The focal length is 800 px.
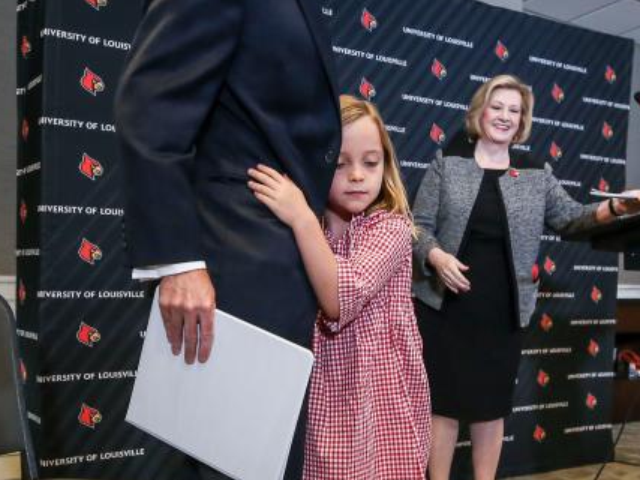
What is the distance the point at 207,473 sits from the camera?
1.15m

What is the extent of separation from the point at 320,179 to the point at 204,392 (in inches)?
14.4

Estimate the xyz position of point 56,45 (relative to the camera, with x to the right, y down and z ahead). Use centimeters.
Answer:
(-88, -64, 285)

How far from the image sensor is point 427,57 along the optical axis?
3.58 m

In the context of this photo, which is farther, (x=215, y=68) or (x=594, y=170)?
(x=594, y=170)

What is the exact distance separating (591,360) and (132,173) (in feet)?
10.3

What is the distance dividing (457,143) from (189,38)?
1851 millimetres

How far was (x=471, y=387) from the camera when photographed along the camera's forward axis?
2.67 meters

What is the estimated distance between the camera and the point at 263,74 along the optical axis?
1.17m

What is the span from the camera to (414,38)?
356 centimetres

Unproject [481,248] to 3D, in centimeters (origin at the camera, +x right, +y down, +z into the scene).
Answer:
(56, 3, 272)

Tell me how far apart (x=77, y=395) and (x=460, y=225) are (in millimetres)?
1420

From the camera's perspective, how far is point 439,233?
2746mm

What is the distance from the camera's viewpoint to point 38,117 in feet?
9.35

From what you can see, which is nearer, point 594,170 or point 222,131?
point 222,131

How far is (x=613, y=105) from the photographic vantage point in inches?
158

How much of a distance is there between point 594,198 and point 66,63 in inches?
97.2

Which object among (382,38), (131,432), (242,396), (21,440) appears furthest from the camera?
(382,38)

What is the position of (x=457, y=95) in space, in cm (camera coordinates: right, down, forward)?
(63, -64, 363)

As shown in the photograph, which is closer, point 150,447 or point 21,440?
point 21,440

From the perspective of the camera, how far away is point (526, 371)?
3.57 meters

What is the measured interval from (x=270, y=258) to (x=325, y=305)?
0.13 meters

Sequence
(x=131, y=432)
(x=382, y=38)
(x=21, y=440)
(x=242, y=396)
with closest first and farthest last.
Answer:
(x=242, y=396) → (x=21, y=440) → (x=131, y=432) → (x=382, y=38)
